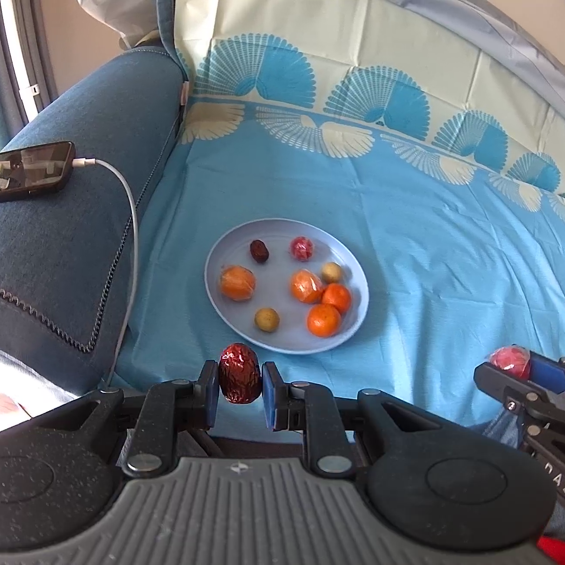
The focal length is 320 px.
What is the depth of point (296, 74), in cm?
58.1
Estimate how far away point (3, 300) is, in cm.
19.4
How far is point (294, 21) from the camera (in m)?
0.494
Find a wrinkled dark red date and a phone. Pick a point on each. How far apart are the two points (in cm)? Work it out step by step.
Wrinkled dark red date: at (237, 369), depth: about 14.1 cm
Phone: at (32, 171), depth: about 24.5 cm
Offset across the image: about 24.6 cm
Depth offset = 24.5 - 14.1 = 10.4 cm
Distance = sqrt(offset across the image^2 + depth offset^2) = sqrt(24.6^2 + 10.4^2) = 26.7 cm
